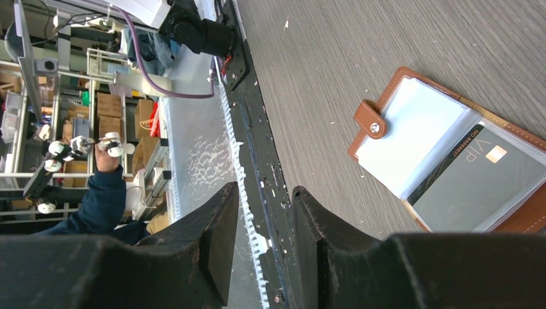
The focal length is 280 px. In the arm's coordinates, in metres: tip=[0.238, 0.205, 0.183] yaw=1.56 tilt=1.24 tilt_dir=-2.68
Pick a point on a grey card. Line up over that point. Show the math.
Grey card: pixel (492, 174)
Where the gripper would land: (410, 192)
Offset right in the picture ≈ 0.064 m
Offset up in the picture ≈ 0.012 m
Picture right, in the arm's axes = (cos(yaw), sin(yaw)) = (cos(1.56), sin(1.56)) = (0.011, 1.000)
Picture up, in the arm's axes = (-sin(yaw), cos(yaw)) = (-1.000, 0.011)
Move = offset right · picture right + offset up · picture up = 0.064 · (0.011, 1.000) + 0.012 · (-1.000, 0.011) = (-0.011, 0.064) m
Goal = tip + move = (0.238, 0.205) + (-0.011, 0.064) = (0.227, 0.269) m
Distance to move = √((-0.011)² + 0.064²) = 0.065 m
Already lined up (within 0.02 m)? 0.065 ≥ 0.02, so no
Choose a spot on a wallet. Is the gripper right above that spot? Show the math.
Wallet: pixel (522, 219)
Where the gripper would land: (410, 192)
Offset right in the picture ≈ 0.077 m
Offset up in the picture ≈ -0.019 m
Picture right, in the arm's axes = (cos(yaw), sin(yaw)) = (cos(1.56), sin(1.56)) = (0.011, 1.000)
Picture up, in the arm's axes = (-sin(yaw), cos(yaw)) = (-1.000, 0.011)
Move = offset right · picture right + offset up · picture up = 0.077 · (0.011, 1.000) + (-0.019) · (-1.000, 0.011) = (0.020, 0.077) m
Goal = tip + move = (0.238, 0.205) + (0.020, 0.077) = (0.258, 0.282) m
Distance to move = √(0.020² + 0.077²) = 0.080 m
Lined up (within 0.02 m)? 0.080 ≥ 0.02, so no
